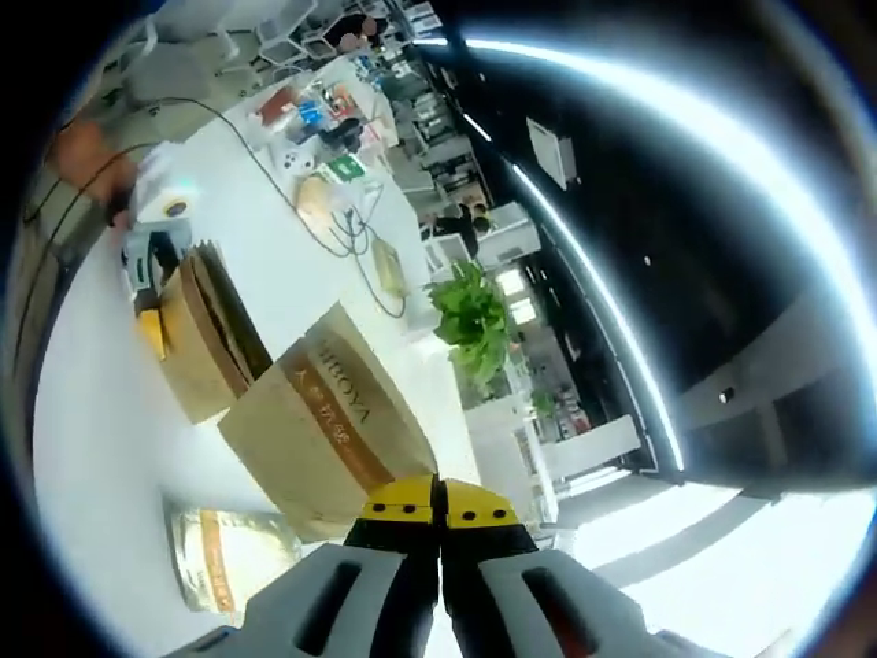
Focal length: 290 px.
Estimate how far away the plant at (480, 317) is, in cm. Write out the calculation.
Physical span ≈ 20.0 cm
Opposite edges: (447, 343), (502, 301)
Span in pixels = sqrt((502 - 447)^2 + (343 - 301)^2) = 69 px
Distance from the camera = focal length * physical span / span in pixels = 290 * 20.0 / 69 = 84.1 cm
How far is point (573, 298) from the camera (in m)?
5.22
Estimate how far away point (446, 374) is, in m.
1.12
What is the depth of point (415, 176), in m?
2.37
